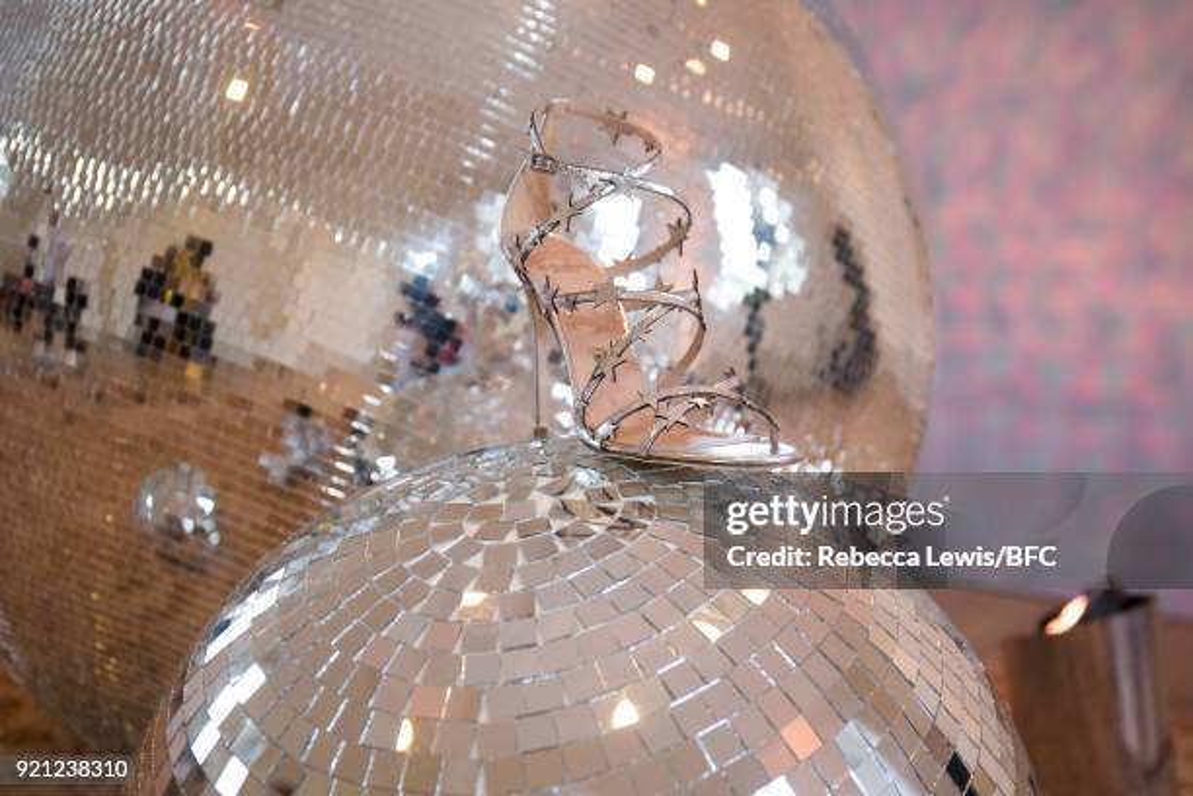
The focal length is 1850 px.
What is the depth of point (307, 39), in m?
1.374
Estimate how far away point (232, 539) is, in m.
1.384
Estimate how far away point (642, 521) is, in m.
0.971
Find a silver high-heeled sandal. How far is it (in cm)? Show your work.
Position in the image: (607, 307)
Opposite edges: (533, 116), (689, 463)
Apparent size = √((689 - 533)² + (463 - 116)²) = 380 px
Physical size ≈ 23.0 cm
Distance = focal length × physical size / apparent size = 1850 × 23.0 / 380 = 112.0 cm
